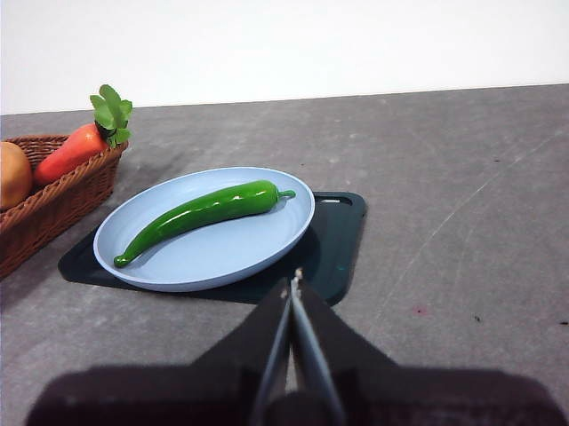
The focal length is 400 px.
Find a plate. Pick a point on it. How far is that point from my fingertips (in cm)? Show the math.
Where the fingertips would meet: at (294, 307), depth ~ 12.3 cm
Plate: at (216, 255), depth ~ 35.3 cm
Ahead = object depth - fingertip depth = 35.3 - 12.3 = 23.0 cm
Right of the fingertips ~ -6.7 cm
Down from the fingertips ~ 0.9 cm
Distance = sqrt(ahead**2 + right**2 + down**2) = sqrt(23.0**2 + (-6.7)**2 + 0.9**2) = 24.0 cm
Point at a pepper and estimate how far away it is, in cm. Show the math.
Location: (255, 197)
Edges: (130, 243), (275, 188)
Apparent size = sqrt((275 - 130)**2 + (243 - 188)**2) = 155 px
Real size ~ 14.1 cm
Depth = focal length * real size / apparent size = 400 * 14.1 / 155 = 36.4 cm
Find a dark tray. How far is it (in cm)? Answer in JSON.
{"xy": [326, 250], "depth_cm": 34.6}
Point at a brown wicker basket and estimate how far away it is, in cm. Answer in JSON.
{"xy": [58, 204], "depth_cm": 39.7}
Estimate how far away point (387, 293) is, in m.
0.299
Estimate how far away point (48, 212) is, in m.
0.386
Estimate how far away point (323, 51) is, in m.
0.698
